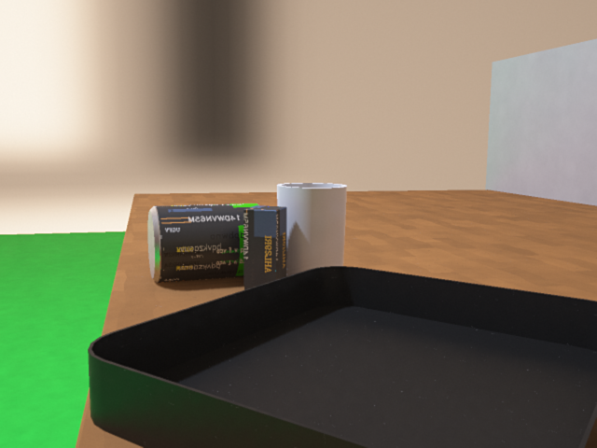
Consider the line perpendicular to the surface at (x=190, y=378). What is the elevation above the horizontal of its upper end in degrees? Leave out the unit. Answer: 90
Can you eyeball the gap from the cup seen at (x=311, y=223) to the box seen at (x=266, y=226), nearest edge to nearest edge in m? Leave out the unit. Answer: 0.004
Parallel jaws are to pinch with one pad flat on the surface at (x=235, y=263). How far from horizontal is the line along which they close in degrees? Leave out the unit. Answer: 28
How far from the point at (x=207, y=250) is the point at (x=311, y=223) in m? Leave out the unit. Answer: 0.100
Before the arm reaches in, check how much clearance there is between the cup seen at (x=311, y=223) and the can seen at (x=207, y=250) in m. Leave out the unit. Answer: 0.008
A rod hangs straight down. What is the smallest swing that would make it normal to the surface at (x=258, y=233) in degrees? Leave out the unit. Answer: 90
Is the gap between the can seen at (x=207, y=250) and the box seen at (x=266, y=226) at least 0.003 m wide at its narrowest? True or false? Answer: true
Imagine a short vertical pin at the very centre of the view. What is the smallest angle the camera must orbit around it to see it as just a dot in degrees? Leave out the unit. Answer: 82
